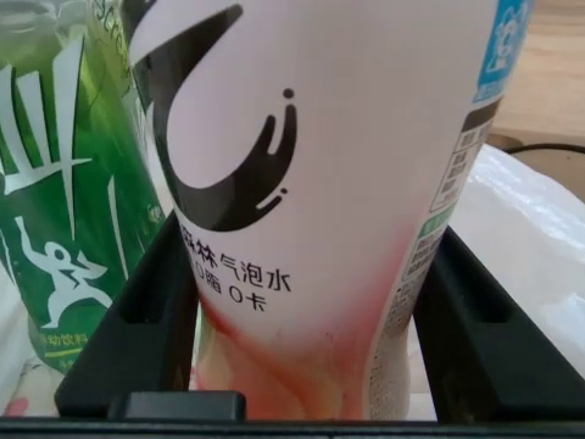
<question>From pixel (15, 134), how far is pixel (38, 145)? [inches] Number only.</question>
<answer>0.2</answer>
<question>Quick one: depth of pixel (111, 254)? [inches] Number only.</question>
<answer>4.8</answer>
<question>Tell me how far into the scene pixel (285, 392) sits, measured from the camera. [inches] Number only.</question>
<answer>3.5</answer>
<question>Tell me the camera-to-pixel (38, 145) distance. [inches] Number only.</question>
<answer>3.8</answer>
